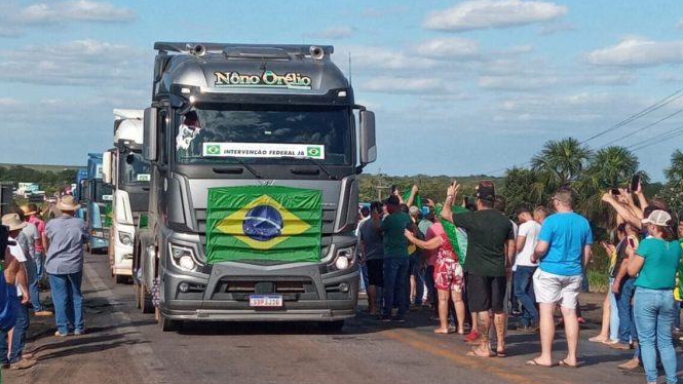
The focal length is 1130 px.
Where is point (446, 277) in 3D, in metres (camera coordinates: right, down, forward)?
(1.42, 1.17, 15.36)

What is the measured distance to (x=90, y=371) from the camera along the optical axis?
38.3 ft

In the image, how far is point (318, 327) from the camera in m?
16.0

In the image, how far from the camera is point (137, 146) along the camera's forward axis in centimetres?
2237

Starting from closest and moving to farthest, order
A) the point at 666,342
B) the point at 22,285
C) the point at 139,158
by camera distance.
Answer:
1. the point at 666,342
2. the point at 22,285
3. the point at 139,158

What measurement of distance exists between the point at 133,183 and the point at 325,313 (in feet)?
38.4

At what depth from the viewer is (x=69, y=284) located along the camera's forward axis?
14788 millimetres

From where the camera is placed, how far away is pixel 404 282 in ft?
57.7

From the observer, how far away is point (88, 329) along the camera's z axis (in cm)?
1580

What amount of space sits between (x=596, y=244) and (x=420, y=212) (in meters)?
37.5

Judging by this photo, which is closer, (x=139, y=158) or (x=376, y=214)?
(x=376, y=214)

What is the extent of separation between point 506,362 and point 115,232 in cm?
1473

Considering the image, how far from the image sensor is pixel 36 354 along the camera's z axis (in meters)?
13.2

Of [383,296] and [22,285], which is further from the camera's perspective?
[383,296]

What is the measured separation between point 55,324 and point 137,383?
5.95m

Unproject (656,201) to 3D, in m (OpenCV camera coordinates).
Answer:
(3.28, 0.10, 11.81)

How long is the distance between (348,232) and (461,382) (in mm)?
4264

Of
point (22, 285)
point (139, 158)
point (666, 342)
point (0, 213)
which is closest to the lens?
point (666, 342)

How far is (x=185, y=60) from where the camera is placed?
15105 millimetres

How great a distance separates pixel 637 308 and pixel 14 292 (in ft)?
21.2

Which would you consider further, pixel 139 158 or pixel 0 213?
pixel 139 158

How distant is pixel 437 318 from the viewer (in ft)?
59.7

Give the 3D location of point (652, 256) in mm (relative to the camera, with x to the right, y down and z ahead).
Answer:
(2920, 602, 10658)
